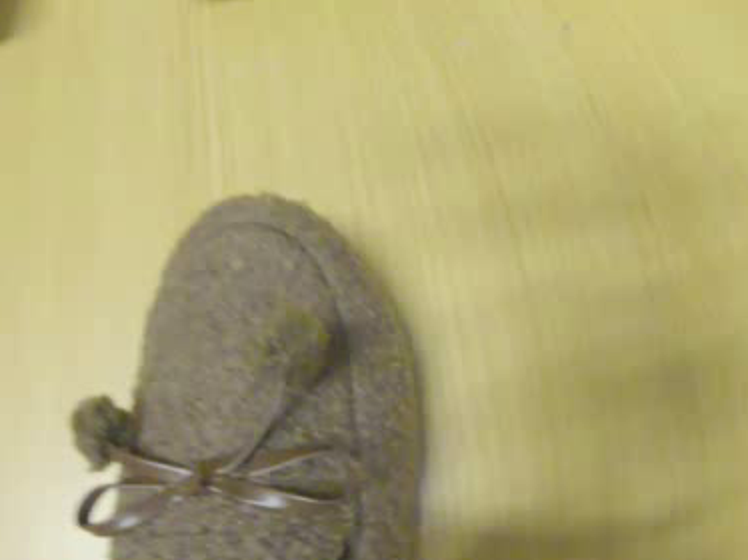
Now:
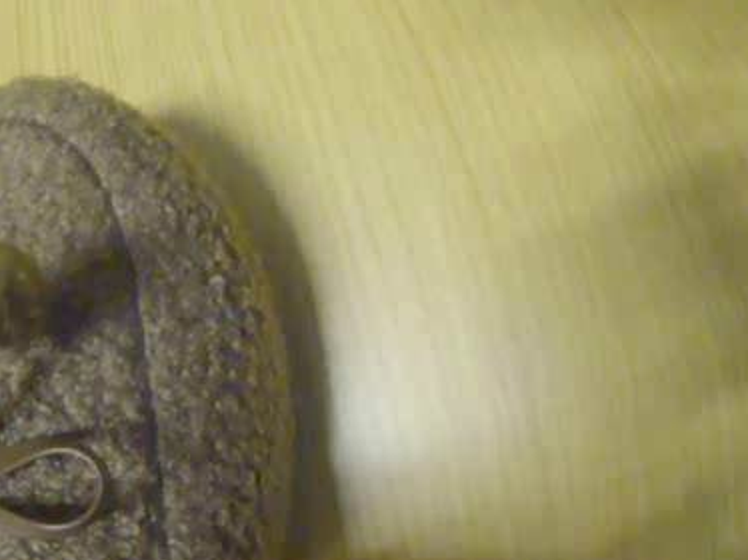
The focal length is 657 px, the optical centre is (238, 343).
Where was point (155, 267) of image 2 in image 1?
[361, 350]
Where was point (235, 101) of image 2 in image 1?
[372, 229]
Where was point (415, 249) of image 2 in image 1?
[491, 353]
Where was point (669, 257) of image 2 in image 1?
[655, 373]
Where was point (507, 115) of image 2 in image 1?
[562, 267]
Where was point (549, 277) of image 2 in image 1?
[577, 380]
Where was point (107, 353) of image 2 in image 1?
[335, 400]
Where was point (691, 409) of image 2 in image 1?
[661, 474]
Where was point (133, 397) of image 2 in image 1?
[349, 431]
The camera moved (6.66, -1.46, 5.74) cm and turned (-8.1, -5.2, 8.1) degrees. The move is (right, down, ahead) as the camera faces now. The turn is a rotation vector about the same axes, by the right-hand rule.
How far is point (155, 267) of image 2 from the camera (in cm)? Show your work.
In image 1: (361, 350)
Lens distortion: too large to triangulate
Depth ≈ 12.5 cm
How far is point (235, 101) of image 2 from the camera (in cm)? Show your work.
In image 1: (372, 229)
Lens distortion: too large to triangulate
Depth ≈ 18.2 cm
